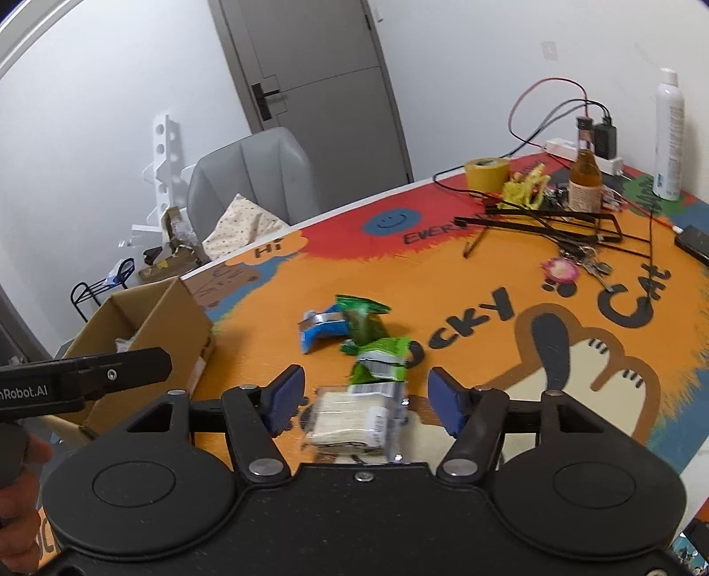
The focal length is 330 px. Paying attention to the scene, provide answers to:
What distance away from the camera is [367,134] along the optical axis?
1.928 m

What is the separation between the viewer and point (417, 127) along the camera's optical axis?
5.578ft

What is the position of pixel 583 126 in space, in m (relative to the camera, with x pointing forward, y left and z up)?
(0.334, -0.298, 0.226)

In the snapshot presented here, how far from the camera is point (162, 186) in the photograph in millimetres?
1618

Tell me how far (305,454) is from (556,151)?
0.764 m

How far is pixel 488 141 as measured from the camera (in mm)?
1110

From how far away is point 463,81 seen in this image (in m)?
1.064

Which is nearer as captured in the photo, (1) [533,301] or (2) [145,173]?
(1) [533,301]

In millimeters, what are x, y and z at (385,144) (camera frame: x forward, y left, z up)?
(1993, -141, 954)

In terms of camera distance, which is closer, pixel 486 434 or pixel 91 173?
pixel 486 434

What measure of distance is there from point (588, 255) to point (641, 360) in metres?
0.164

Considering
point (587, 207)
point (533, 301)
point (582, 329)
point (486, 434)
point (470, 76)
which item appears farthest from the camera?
point (470, 76)

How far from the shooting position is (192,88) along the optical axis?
148.1cm

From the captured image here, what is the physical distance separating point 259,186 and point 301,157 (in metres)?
0.208

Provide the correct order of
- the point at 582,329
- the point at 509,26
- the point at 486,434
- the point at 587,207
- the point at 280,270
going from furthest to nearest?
the point at 509,26
the point at 280,270
the point at 587,207
the point at 582,329
the point at 486,434

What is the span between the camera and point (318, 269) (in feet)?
1.554

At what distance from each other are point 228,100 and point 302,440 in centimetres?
197.5

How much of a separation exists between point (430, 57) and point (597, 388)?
1508 mm

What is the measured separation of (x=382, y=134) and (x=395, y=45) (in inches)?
24.52

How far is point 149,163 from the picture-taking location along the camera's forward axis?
1615 millimetres

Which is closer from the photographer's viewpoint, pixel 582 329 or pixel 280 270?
pixel 582 329

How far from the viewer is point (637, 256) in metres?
0.312

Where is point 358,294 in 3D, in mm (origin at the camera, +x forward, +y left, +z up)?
(400, 6, -3)
